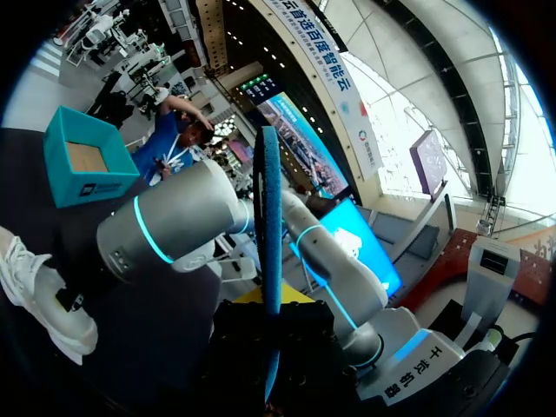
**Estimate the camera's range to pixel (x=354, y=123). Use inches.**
252.7 in

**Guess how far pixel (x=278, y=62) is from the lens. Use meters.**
5.572 m

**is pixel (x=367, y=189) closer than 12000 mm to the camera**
yes

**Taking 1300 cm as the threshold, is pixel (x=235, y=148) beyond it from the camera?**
no

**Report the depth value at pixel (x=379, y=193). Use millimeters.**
7580 mm

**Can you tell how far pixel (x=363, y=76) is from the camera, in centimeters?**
519.8 cm

